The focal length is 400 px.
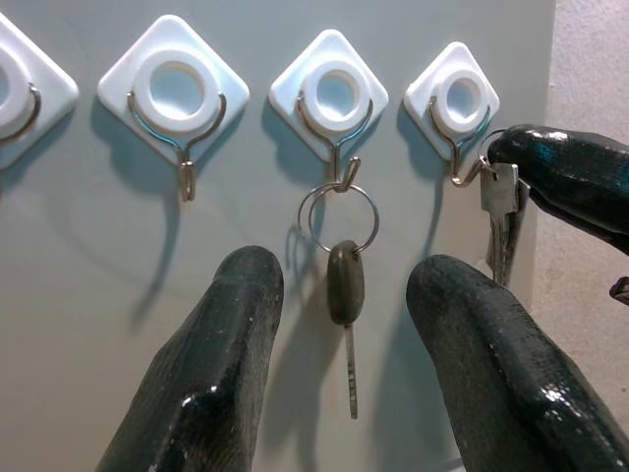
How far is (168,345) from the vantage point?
0.067 m

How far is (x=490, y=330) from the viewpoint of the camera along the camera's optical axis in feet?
0.219

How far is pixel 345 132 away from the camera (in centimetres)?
16.5

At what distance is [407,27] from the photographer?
0.571 feet

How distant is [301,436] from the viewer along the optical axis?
187mm

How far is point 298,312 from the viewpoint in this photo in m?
0.177

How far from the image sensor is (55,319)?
5.66 inches

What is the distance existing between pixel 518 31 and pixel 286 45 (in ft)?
0.397

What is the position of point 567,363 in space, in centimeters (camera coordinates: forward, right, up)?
(6.2, 3.8, -2.0)

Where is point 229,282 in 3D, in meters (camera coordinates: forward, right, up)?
(0.076, -0.017, -0.009)

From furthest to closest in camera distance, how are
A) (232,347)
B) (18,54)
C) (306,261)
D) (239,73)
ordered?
1. (306,261)
2. (239,73)
3. (18,54)
4. (232,347)

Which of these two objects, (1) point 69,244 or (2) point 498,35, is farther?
(2) point 498,35

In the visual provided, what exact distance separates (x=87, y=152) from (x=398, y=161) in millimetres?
125

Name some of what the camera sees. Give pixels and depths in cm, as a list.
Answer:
- black-headed key (344,286): 15.6 cm

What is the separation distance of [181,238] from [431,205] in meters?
0.115

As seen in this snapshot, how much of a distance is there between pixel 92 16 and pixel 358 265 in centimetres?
12.8

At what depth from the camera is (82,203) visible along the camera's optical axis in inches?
5.53

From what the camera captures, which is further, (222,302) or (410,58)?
(410,58)
